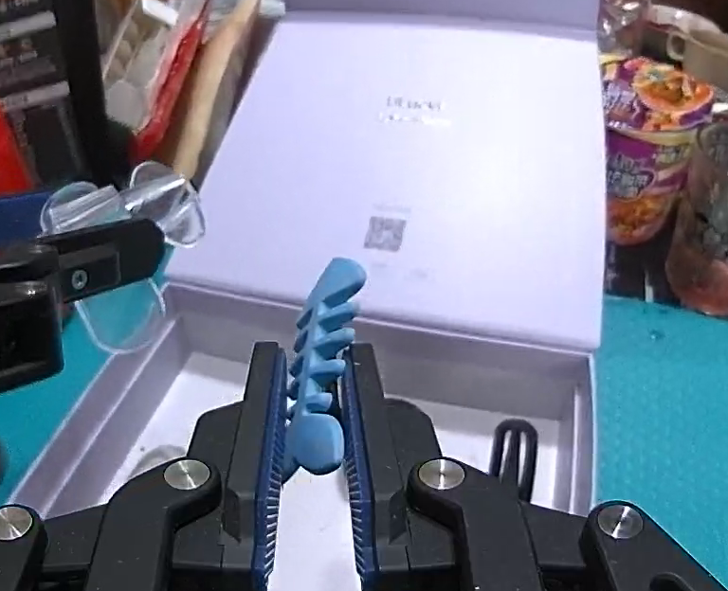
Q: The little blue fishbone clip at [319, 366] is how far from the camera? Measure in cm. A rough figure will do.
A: 12 cm
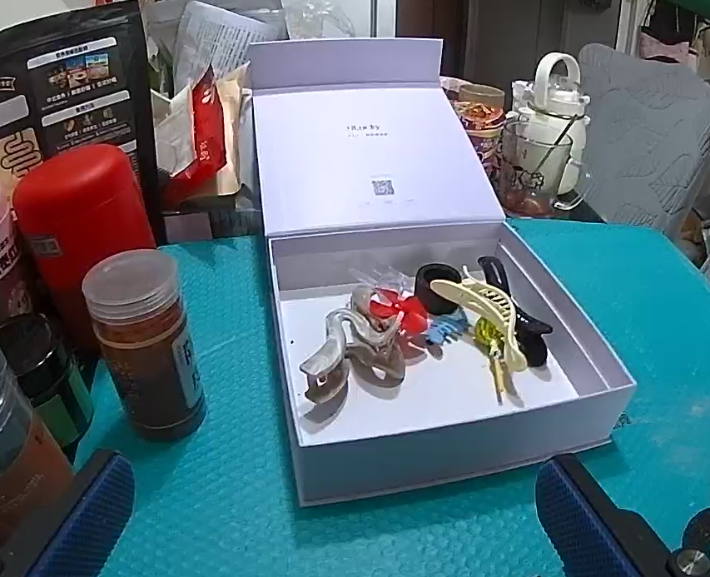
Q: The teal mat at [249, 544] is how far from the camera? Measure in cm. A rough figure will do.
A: 26 cm
